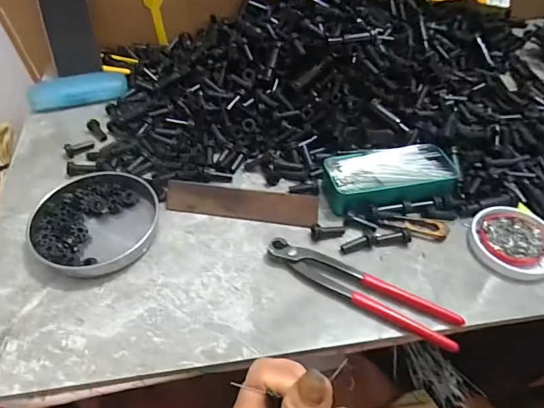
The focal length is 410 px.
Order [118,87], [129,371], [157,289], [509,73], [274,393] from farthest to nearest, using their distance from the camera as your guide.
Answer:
[509,73] → [118,87] → [157,289] → [129,371] → [274,393]

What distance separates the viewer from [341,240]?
0.471 metres

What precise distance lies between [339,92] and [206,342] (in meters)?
0.378

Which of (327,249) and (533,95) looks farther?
(533,95)

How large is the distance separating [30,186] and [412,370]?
3.512ft

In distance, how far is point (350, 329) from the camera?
398mm

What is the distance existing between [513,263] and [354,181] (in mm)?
188

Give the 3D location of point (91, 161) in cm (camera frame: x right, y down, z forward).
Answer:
(-25.0, -6.0, 55.1)

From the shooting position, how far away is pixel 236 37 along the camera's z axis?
2.164 feet

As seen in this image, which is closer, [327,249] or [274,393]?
[274,393]

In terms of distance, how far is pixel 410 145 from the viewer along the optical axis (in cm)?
54.8

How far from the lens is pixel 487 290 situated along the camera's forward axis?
0.439 m

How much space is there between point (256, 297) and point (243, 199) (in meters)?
0.124

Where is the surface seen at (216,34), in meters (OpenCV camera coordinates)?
(-0.096, -0.292, 0.697)

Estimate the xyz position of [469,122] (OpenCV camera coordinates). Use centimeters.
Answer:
(27.0, -11.2, 57.5)

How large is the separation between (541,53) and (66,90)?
857 millimetres

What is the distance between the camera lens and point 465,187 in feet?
1.706

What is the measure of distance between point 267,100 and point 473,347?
3.039ft

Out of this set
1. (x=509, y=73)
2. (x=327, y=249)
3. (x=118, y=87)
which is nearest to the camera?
(x=327, y=249)

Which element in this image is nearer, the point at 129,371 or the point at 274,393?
the point at 274,393

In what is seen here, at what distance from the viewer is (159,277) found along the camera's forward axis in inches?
16.98

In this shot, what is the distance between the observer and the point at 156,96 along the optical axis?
0.630 metres

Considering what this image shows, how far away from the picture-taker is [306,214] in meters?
0.484
